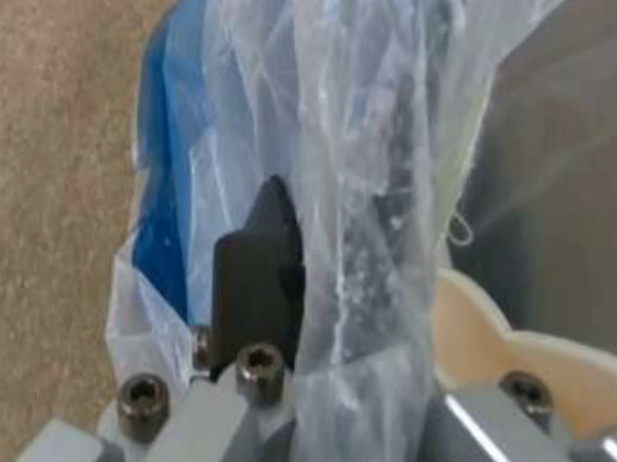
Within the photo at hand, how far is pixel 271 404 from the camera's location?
100mm

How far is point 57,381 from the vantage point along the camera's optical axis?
0.306m

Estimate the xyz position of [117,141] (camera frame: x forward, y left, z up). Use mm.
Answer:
(349, 118, 42)

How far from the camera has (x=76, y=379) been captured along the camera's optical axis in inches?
12.15

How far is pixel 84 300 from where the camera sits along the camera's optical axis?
32.0 cm

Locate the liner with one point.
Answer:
[368, 88]

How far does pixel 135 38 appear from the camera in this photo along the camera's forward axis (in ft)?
1.212

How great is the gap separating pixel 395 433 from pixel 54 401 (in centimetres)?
25.9

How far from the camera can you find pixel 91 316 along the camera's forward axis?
31.9 centimetres

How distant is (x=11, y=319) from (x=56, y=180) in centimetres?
6.7

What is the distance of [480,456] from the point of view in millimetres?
85

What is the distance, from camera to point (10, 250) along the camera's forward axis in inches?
12.49

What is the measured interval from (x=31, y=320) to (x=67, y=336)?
2.1cm

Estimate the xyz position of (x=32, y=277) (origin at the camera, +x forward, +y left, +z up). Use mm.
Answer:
(316, 158, -20)
